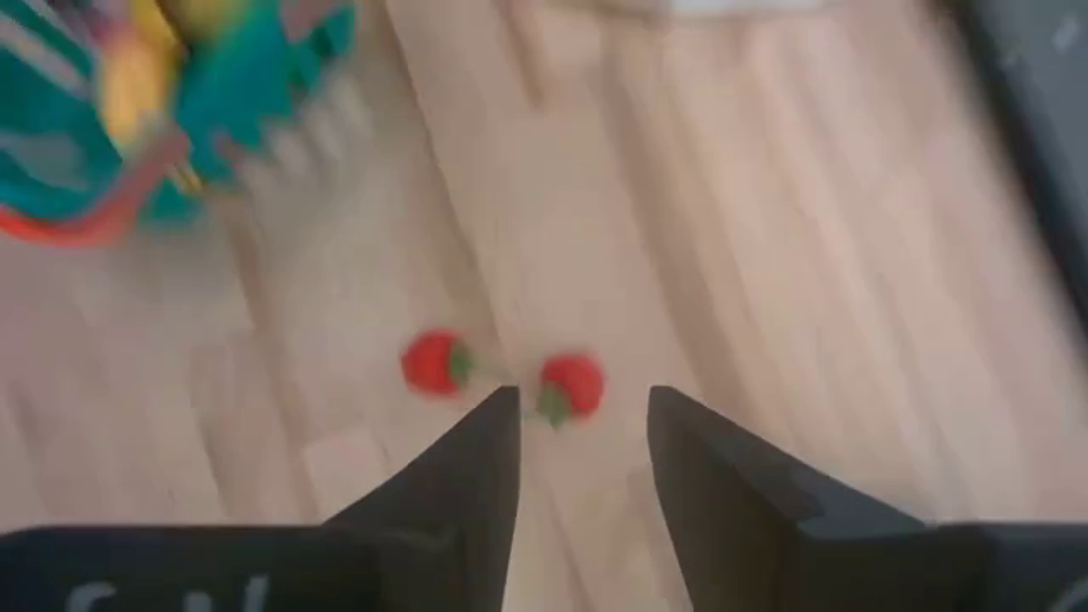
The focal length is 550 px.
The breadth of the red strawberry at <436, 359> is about 3.8 cm.
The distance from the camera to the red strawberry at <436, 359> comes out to 30.8 cm.
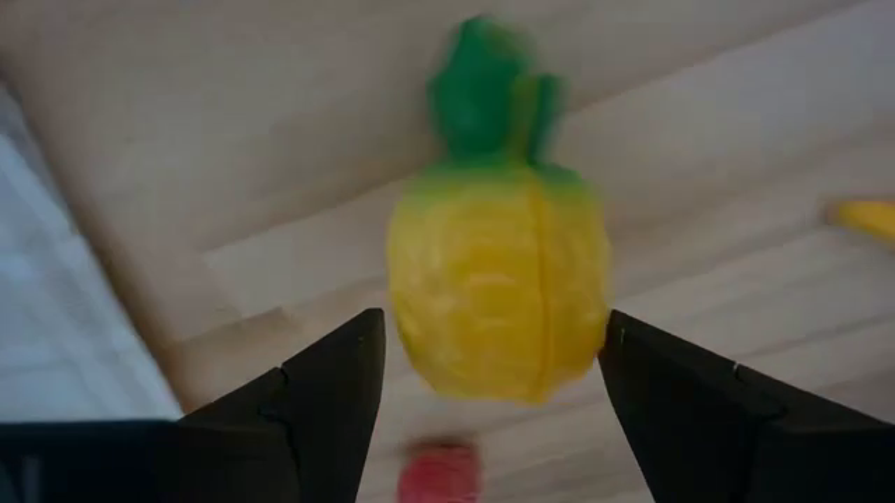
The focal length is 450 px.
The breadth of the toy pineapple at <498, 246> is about 4.1 cm.
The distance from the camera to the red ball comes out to 14.8 cm.
